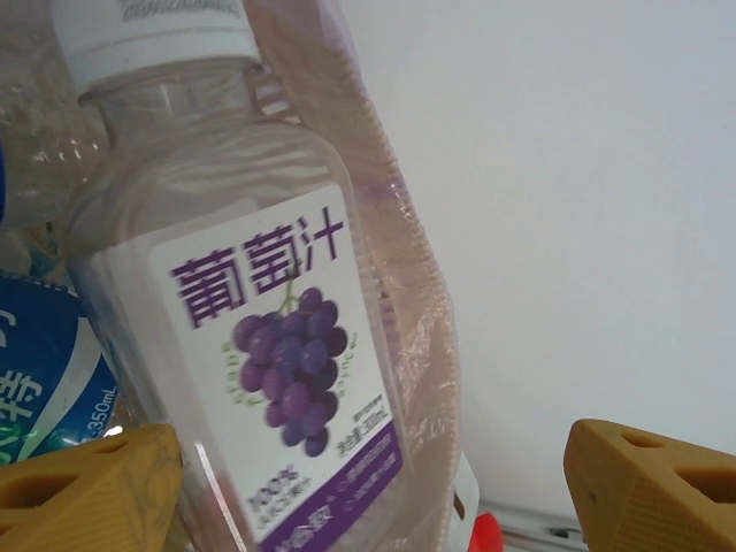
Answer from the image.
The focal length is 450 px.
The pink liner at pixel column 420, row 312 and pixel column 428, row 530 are 0.08 meters apart.
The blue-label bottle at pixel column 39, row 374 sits 0.12 meters from the camera.
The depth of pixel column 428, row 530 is 0.16 meters.
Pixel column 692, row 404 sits 0.51 meters from the camera.
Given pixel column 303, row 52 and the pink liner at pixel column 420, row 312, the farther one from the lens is the pink liner at pixel column 420, row 312.
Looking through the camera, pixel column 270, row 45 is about 0.13 meters away.
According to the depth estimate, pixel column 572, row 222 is 0.39 meters from the camera.
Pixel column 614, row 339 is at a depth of 0.48 meters.
